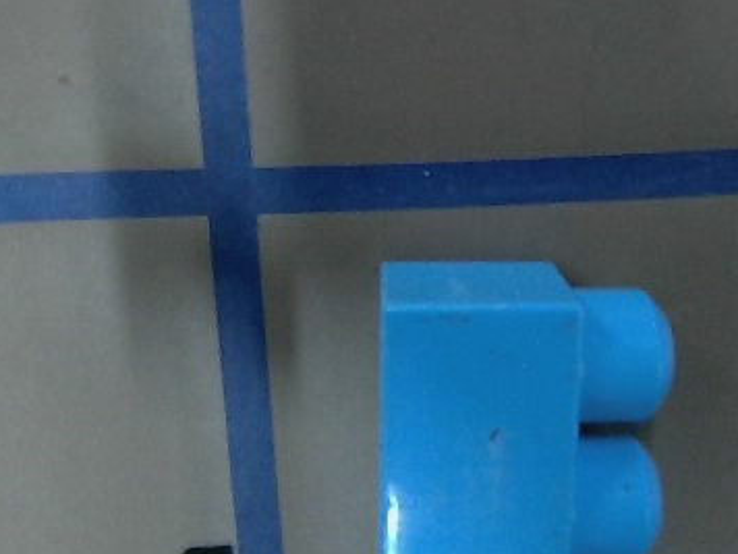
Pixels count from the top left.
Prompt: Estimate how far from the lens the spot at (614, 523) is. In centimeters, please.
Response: Approx. 20.5 cm.

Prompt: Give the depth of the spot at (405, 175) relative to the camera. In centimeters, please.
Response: Approx. 21.4 cm.

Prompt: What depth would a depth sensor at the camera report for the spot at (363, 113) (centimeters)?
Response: Approx. 21.0 cm.

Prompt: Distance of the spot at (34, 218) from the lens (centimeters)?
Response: Approx. 21.8 cm.

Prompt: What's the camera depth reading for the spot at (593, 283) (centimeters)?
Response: Approx. 22.1 cm.

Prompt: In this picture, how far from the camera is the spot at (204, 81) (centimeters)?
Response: Approx. 20.9 cm.

